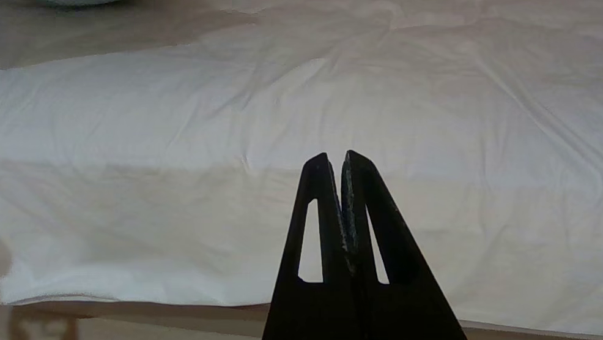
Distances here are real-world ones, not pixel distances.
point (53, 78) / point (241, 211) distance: 27.2 centimeters.
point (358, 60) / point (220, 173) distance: 20.8 centimeters.
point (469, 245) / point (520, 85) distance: 18.7 centimeters.
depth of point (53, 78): 46.5 centimeters.
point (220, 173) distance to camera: 40.0 centimeters.
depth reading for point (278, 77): 44.5 centimeters.
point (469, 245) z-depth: 40.1 centimeters.
